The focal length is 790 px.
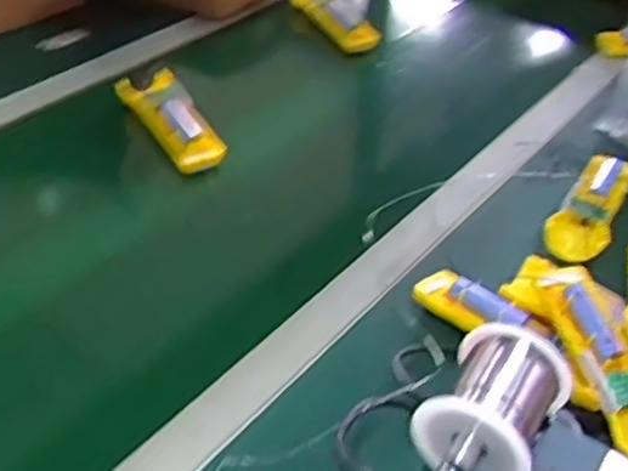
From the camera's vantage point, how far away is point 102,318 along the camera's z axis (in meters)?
1.086

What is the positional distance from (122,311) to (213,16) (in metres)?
0.413

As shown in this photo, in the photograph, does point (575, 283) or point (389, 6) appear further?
point (389, 6)

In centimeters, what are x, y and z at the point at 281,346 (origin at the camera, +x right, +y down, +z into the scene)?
(-2.6, 9.0, 63.4)

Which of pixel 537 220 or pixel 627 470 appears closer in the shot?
pixel 627 470

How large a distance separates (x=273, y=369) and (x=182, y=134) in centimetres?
27.9

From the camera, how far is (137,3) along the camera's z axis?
0.968 meters

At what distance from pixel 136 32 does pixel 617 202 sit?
0.622 metres

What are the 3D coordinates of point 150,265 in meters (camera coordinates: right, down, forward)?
(-0.212, 0.038, 1.018)

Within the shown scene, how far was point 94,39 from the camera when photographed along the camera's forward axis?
101.3 centimetres

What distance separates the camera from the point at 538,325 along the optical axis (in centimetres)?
59.2

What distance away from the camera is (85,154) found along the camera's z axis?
3.745 feet

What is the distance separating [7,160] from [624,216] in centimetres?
84.8

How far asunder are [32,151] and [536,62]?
77.6 cm

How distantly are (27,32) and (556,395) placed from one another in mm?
809

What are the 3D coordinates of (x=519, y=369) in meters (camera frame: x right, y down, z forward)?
(0.110, 0.072, 0.419)

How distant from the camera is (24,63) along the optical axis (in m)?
0.980

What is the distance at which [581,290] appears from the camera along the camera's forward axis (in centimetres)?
57.2

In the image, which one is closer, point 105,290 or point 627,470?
point 627,470

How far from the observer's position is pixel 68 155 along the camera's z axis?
1144 millimetres

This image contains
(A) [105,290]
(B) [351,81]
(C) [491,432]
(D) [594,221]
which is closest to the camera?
(C) [491,432]

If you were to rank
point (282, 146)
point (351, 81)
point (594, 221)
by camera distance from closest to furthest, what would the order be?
point (594, 221), point (351, 81), point (282, 146)

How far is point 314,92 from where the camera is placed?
149.6 cm
